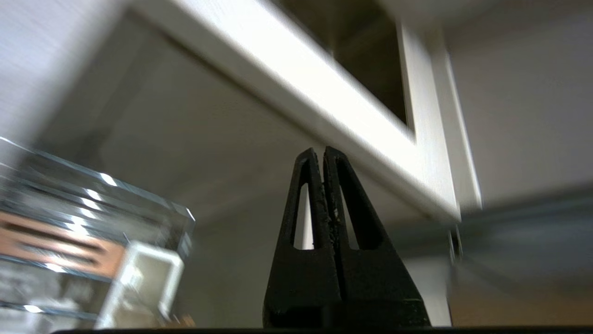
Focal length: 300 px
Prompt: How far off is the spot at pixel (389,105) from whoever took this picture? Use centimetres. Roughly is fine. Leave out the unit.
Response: 70

